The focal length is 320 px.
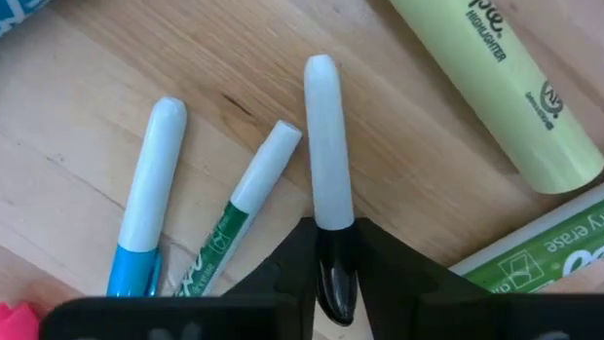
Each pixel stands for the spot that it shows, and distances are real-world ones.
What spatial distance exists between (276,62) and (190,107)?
0.100ft

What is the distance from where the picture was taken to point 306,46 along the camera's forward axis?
0.303 feet

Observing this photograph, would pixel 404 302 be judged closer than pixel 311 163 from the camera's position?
Yes

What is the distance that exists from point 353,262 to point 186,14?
89 millimetres

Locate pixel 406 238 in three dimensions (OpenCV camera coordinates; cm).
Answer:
(3.6, 2.4, 10.8)

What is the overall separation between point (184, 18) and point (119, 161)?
51 mm

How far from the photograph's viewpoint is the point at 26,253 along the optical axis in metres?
0.12

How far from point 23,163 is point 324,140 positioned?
103 millimetres

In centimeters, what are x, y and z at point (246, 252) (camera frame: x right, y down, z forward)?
(-2.0, 3.0, 11.3)

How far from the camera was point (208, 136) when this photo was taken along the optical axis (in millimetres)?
102

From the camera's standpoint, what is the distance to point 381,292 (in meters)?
0.08

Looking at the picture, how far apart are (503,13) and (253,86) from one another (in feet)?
0.24

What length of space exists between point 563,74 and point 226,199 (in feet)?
0.36

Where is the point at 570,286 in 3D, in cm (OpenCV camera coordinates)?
(9.5, 4.1, 10.9)

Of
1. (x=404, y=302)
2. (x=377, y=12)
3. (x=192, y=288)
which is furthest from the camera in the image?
(x=192, y=288)

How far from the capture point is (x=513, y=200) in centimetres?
10.2

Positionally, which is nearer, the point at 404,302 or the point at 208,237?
the point at 404,302

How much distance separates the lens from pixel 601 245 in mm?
87

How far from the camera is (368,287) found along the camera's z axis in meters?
0.09

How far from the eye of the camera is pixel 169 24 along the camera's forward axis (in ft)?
0.30

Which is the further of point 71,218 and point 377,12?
point 71,218

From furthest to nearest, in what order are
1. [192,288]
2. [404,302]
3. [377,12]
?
[192,288]
[377,12]
[404,302]

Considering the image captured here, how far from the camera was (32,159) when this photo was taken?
0.11m
